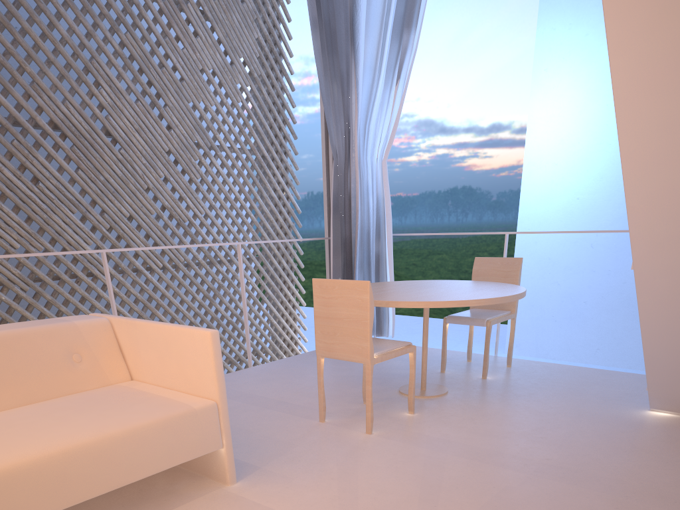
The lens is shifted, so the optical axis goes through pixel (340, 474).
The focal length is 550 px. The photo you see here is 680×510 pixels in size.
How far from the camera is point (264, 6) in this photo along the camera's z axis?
408 centimetres

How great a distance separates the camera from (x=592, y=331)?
7.75 metres

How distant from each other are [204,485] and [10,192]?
2.61m

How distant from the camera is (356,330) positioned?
1.44 m

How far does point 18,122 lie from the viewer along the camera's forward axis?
9.58ft

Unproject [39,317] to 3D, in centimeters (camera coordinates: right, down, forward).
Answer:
(-175, -91, 318)

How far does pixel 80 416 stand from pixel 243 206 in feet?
12.3

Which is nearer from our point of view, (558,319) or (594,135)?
(594,135)

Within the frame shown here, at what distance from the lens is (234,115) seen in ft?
13.0

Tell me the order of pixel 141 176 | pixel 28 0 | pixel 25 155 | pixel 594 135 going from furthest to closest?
pixel 594 135, pixel 28 0, pixel 141 176, pixel 25 155

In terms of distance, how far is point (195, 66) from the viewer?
11.9 feet

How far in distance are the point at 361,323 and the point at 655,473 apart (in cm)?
79

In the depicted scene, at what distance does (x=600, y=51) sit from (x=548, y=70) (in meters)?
0.63

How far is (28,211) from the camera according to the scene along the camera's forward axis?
2953mm

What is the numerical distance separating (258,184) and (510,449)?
12.5ft

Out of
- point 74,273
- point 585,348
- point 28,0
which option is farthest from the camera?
point 585,348

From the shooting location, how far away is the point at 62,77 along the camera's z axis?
301 centimetres

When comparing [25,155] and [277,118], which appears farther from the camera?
[277,118]

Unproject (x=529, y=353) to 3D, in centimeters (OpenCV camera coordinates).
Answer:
(292, -187, 842)

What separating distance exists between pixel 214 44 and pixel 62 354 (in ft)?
12.0

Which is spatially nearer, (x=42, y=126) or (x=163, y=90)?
(x=42, y=126)

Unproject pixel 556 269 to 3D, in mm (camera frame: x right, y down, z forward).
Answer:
(3082, -2920, 7767)

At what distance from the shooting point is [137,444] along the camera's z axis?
1037mm
